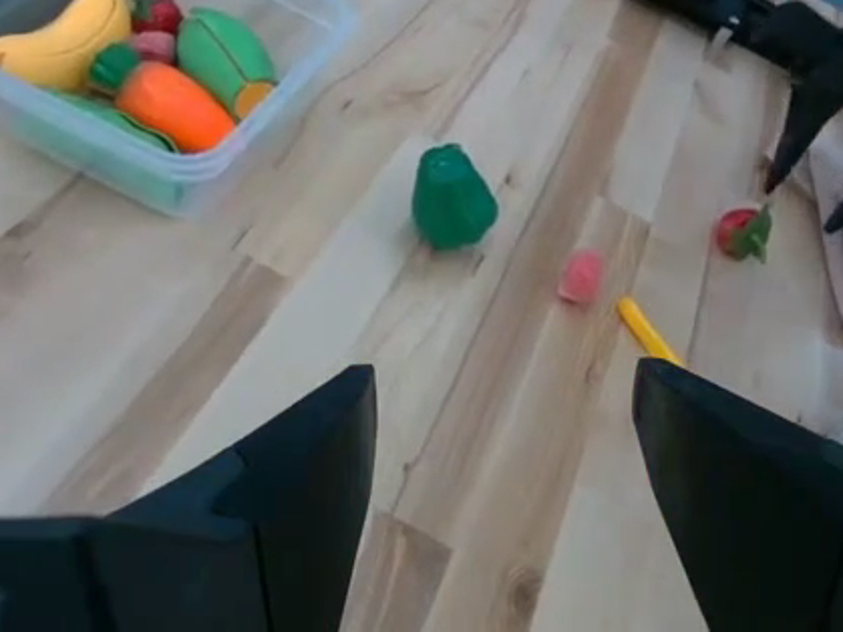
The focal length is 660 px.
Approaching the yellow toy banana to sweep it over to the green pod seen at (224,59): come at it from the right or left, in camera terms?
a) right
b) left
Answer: b
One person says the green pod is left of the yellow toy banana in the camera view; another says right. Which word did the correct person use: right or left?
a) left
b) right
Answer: b
